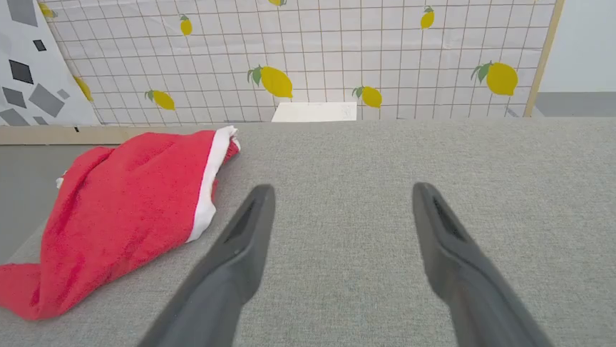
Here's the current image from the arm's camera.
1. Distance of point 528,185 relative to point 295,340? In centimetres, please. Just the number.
24.5
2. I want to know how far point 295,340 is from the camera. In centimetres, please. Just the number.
22.1
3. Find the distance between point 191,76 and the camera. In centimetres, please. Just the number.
97.2
